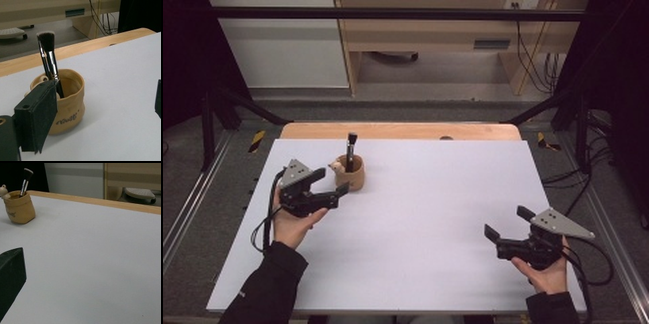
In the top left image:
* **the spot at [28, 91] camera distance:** 0.312 metres
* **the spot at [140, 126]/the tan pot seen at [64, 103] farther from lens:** the spot at [140, 126]
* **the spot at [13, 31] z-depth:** 1.683 metres
